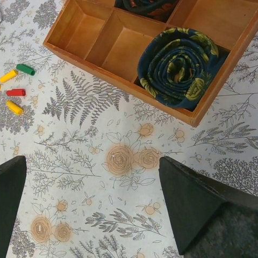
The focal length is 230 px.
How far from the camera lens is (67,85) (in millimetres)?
386

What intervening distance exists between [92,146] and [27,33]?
0.899 ft

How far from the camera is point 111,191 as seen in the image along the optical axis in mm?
330

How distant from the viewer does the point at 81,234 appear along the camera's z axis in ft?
1.086

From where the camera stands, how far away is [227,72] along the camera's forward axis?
28.1 cm

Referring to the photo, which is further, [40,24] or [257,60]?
[40,24]

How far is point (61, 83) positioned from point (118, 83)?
0.130 metres

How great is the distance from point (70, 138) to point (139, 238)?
176 millimetres

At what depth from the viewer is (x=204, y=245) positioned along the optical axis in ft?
0.304

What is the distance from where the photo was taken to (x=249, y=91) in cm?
30.3

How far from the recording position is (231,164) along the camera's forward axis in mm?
293

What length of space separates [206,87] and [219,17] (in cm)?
12.6

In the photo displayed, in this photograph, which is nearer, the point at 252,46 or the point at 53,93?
the point at 252,46

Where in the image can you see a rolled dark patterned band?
[180, 67]

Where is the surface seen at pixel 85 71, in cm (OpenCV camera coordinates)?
(-7.1, -9.4, 37.6)

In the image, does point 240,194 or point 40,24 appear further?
point 40,24

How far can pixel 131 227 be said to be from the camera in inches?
12.32

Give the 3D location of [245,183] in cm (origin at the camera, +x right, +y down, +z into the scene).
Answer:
(13.1, 6.2, 28.6)
